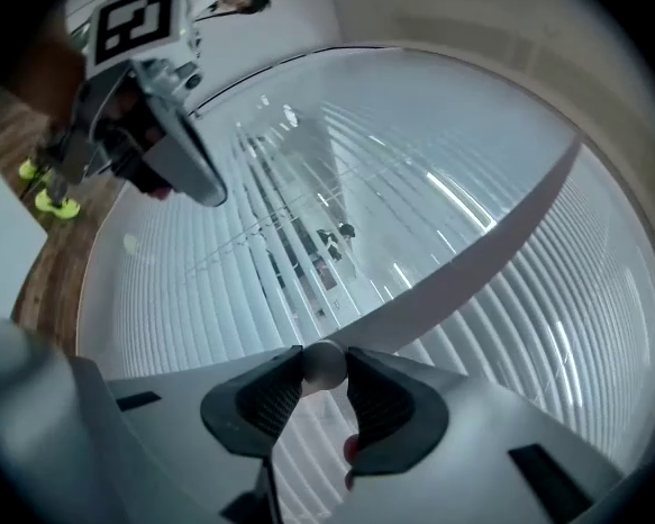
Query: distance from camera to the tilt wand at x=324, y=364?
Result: It's roughly 10.5 centimeters from the lens.
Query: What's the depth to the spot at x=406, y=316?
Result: Close to 10.8 centimeters.
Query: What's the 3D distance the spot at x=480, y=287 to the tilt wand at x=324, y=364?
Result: Looks like 12.7 centimeters.
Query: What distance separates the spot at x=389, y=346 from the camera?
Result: Looks like 10.2 centimeters.
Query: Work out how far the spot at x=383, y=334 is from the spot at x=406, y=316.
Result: I'd say 2.0 centimeters.
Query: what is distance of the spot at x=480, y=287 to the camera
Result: The depth is 10.2 centimeters.
